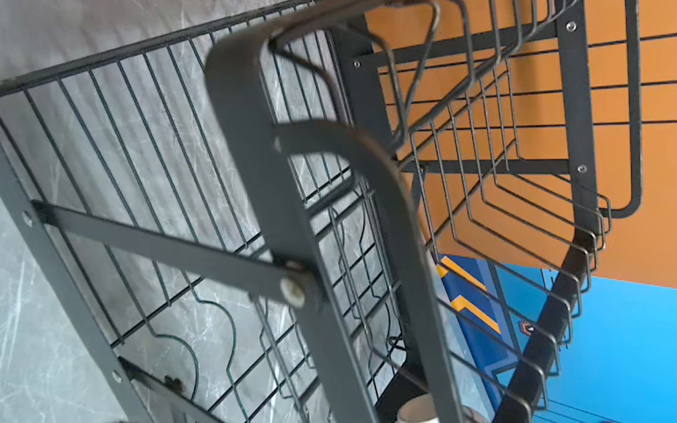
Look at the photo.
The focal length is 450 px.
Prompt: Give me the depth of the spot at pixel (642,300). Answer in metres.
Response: 0.507 m

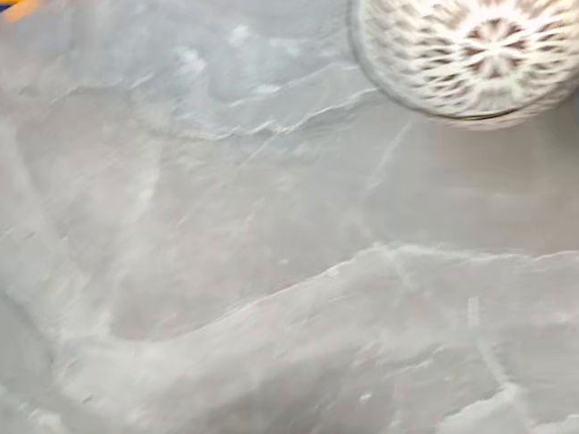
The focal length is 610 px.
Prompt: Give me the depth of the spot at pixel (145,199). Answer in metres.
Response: 0.365 m

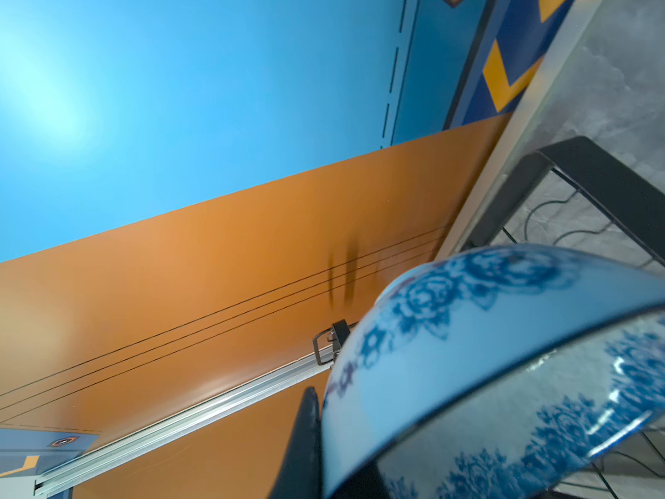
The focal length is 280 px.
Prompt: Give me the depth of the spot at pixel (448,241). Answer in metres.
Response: 0.512 m

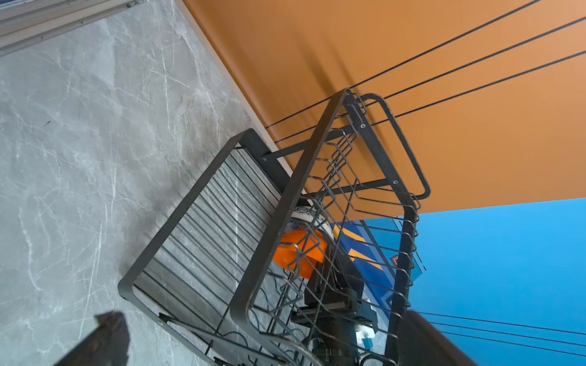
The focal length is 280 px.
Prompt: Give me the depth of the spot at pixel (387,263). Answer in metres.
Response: 0.716 m

